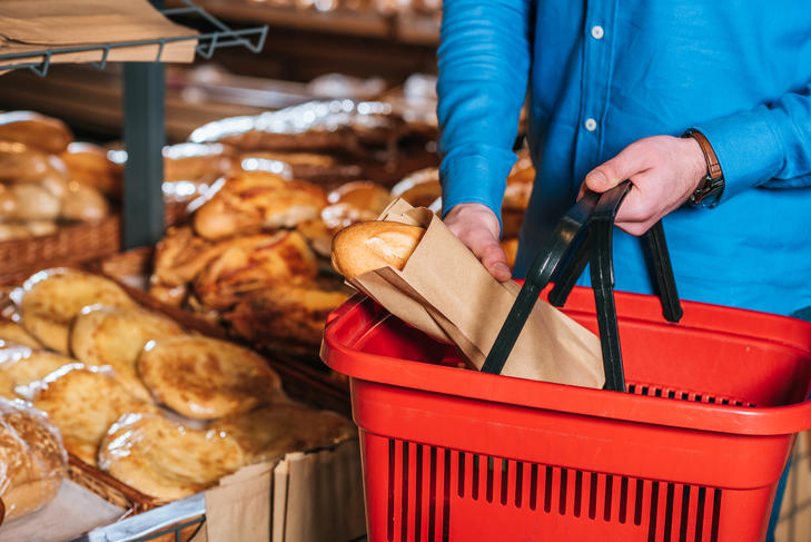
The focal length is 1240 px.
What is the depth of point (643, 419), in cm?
104.9
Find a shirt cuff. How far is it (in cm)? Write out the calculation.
Location: (744, 149)
Opposite edges: (739, 112), (750, 187)
Size in the image = sqrt((750 - 739)^2 + (187 - 112)^2) = 76 px
Real size: about 7.9 cm
Depth = focal length * real size / size in the image = 1240 * 7.9 / 76 = 128.9 cm
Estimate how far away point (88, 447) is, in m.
1.704
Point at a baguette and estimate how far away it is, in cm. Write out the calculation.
Location: (374, 247)
Opposite edges: (333, 256), (424, 234)
Size in the image = sqrt((424 - 333)^2 + (256 - 234)^2) = 94 px
Real size: about 9.0 cm
Depth = focal length * real size / size in the image = 1240 * 9.0 / 94 = 118.7 cm
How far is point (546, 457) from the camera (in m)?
1.095
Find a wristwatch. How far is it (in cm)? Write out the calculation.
Location: (712, 175)
Opposite edges: (701, 132), (710, 206)
Size in the image = sqrt((710 - 701)^2 + (206 - 132)^2) = 75 px
Real size: about 7.7 cm
Depth = focal length * real size / size in the image = 1240 * 7.7 / 75 = 127.3 cm
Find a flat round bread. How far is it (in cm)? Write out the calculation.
Location: (167, 456)
Opposite edges: (99, 449), (243, 464)
Size in the image = sqrt((243 - 99)^2 + (464 - 449)^2) = 145 px
Real size: about 19.3 cm
Depth = focal length * real size / size in the image = 1240 * 19.3 / 145 = 165.0 cm
